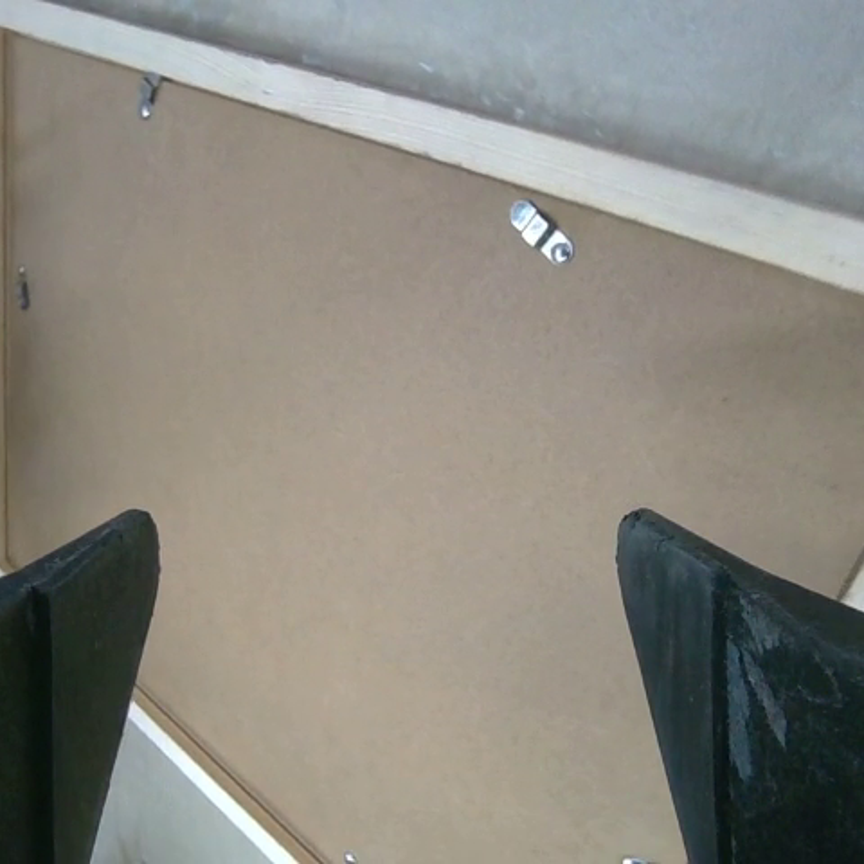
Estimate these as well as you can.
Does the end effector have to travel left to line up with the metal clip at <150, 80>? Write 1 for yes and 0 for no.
1
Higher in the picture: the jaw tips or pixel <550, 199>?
Pixel <550, 199> is higher in the picture.
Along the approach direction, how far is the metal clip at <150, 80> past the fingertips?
To be level with the metal clip at <150, 80>, the gripper must still advance 237 millimeters.
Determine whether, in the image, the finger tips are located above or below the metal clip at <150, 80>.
The finger tips appear below the metal clip at <150, 80> in the image.
